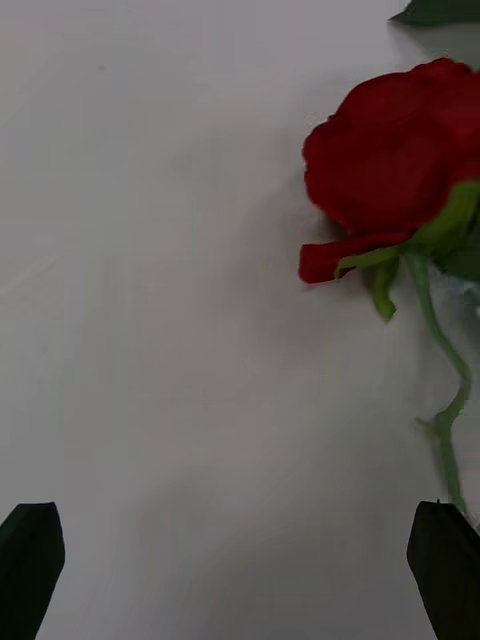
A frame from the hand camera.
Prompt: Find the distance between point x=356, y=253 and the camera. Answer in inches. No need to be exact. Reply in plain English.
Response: 6 inches from the camera.

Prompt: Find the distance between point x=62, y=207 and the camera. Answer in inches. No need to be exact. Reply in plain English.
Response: 7 inches from the camera.

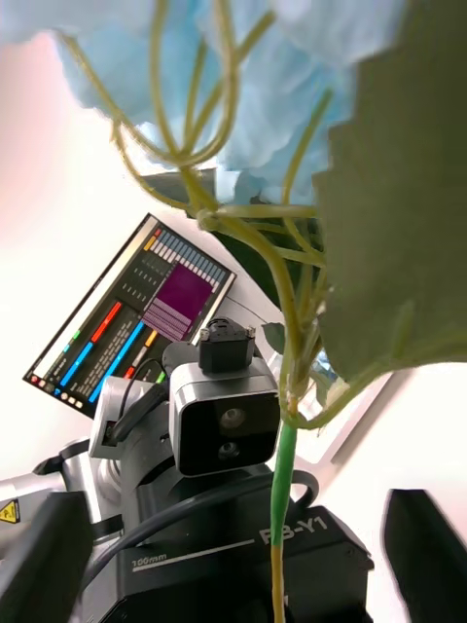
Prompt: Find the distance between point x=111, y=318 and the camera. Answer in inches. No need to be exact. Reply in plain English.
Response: 79 inches from the camera.

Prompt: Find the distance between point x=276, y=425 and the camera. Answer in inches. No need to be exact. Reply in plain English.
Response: 6 inches from the camera.

